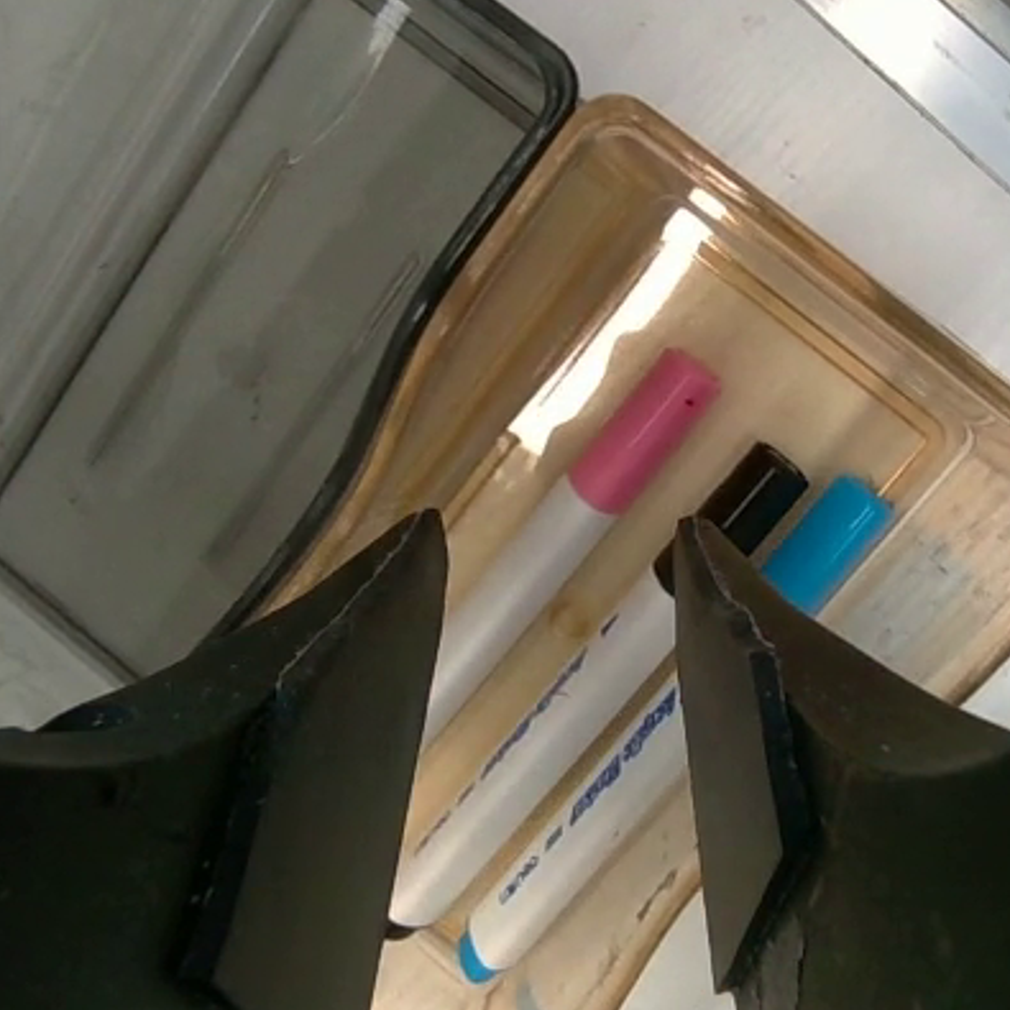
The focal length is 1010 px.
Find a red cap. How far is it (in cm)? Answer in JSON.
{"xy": [653, 423], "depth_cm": 17.5}
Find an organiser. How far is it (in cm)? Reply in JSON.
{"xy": [630, 251], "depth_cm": 18.2}
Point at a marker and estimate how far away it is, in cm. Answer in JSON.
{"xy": [579, 704], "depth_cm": 18.5}
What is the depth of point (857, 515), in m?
0.17
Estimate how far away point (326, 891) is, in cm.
8.9
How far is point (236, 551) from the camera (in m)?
0.20
